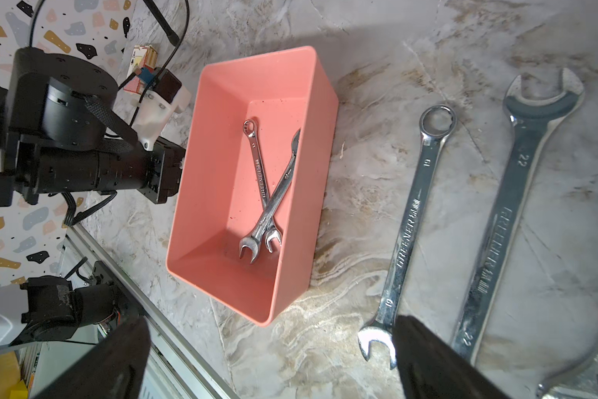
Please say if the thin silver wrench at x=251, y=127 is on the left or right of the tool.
Left, as far as I can tell.
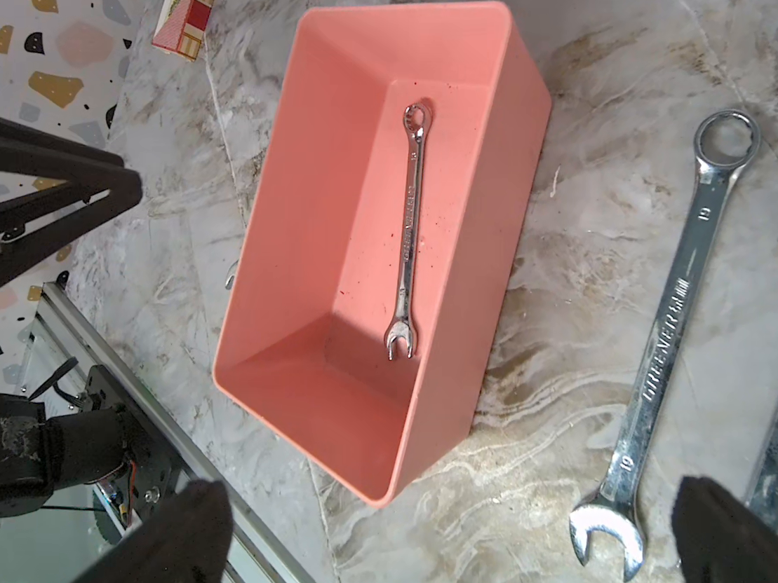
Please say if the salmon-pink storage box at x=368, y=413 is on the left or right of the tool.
Left, as far as I can tell.
